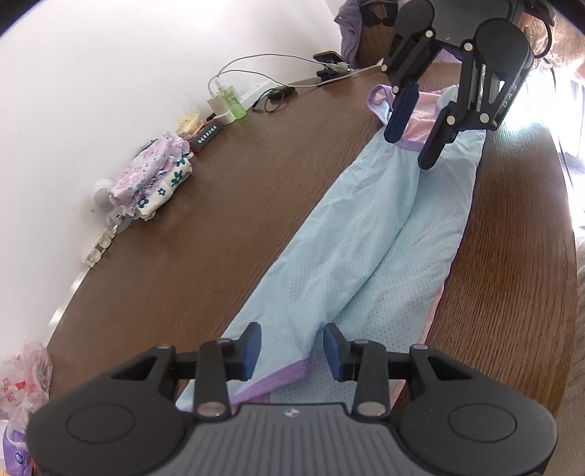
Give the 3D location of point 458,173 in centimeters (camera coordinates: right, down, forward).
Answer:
(15.0, -8.3, 20.3)

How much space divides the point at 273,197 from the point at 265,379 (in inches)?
8.49

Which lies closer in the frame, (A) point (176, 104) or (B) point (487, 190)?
(B) point (487, 190)

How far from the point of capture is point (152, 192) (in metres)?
0.45

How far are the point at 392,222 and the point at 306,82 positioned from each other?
0.60 metres

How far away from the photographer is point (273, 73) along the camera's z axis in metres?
0.81

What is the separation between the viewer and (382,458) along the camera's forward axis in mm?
41

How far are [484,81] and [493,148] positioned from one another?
0.13 metres

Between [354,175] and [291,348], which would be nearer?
[291,348]

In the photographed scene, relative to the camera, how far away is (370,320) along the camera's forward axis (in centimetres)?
17.2

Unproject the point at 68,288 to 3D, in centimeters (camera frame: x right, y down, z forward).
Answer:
(-56.8, 6.1, 51.3)

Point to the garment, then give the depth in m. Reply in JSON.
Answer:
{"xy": [369, 234], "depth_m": 0.205}

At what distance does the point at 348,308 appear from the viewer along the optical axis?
7.28 inches

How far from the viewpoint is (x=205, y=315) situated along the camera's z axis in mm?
253

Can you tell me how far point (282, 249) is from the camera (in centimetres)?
26.0

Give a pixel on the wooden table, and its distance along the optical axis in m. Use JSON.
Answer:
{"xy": [219, 205], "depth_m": 0.372}

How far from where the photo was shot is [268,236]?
0.921 feet

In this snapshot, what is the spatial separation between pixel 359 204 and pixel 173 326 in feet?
0.73

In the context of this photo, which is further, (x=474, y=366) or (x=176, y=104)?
(x=176, y=104)
